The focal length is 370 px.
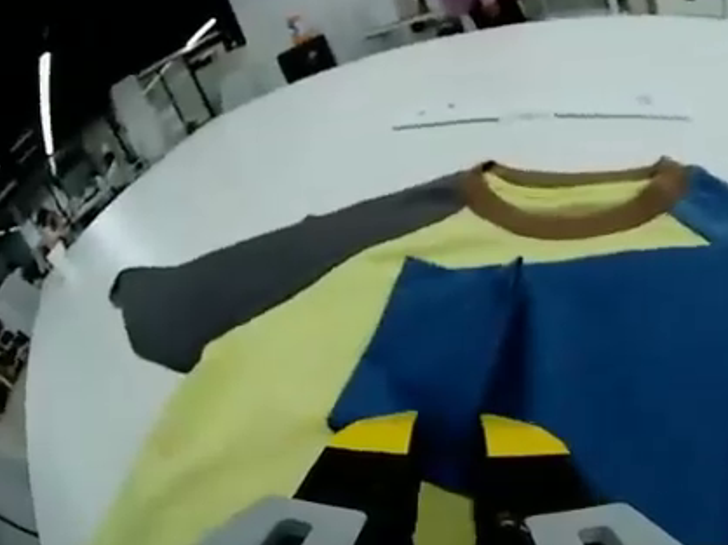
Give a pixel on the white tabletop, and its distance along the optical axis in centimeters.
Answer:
(593, 82), 27.6 centimeters

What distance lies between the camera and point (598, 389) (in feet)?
0.326

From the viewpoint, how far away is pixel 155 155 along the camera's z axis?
446.6 centimetres

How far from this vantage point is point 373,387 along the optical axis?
14.2cm

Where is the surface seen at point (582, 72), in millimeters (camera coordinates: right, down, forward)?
(228, -218, 304)

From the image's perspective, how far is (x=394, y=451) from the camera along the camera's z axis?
0.086 metres

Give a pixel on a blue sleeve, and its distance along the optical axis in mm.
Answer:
[680, 371], 86 mm

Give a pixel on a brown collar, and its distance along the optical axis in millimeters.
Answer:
(575, 202), 166 millimeters

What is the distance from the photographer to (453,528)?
3.69 inches

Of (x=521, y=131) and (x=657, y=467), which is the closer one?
(x=657, y=467)

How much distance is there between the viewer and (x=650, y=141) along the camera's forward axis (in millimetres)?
180

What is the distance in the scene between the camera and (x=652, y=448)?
7.7 cm

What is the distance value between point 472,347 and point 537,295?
35 millimetres

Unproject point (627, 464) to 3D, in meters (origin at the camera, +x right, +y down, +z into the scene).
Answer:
(0.074, 0.060, 0.078)

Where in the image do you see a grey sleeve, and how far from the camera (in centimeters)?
(263, 270), 26.4 centimeters

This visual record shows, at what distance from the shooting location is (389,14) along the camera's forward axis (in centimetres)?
204.7

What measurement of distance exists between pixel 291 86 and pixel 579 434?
1266mm

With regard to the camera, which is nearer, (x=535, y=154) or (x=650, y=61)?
(x=535, y=154)

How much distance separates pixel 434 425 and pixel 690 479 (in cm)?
8.6

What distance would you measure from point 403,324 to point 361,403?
4.0cm

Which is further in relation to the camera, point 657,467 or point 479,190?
point 479,190
